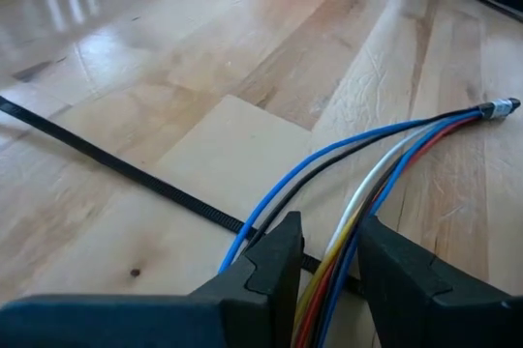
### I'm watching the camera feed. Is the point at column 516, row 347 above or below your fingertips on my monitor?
below

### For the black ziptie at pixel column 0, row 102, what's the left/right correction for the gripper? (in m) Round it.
left by 0.14 m

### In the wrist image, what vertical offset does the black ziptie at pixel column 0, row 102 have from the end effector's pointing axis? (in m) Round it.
up by 0.04 m

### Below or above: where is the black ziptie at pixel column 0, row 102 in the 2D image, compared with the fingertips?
above

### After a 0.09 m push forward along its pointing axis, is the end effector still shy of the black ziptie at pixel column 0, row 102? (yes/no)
no

